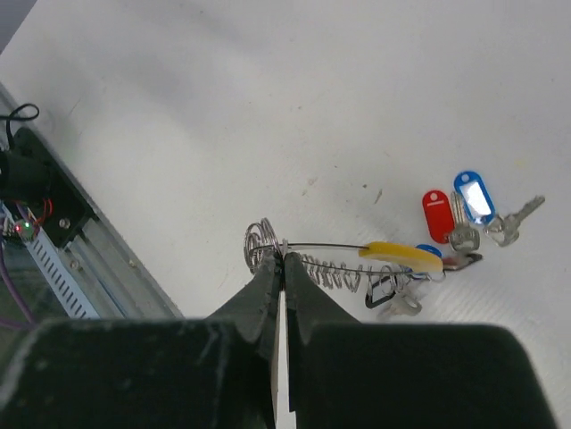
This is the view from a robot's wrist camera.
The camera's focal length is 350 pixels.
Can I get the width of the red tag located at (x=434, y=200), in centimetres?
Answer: roughly 2.2 centimetres
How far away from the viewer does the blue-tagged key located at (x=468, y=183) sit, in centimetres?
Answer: roughly 30.1 centimetres
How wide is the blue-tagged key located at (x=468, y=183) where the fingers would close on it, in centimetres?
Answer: roughly 2.1 centimetres
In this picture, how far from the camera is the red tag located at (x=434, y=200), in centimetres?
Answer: roughly 30.9 centimetres
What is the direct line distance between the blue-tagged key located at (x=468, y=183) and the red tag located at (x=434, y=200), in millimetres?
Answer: roughly 31 millimetres
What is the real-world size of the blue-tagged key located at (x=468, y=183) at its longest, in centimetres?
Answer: roughly 4.8 centimetres
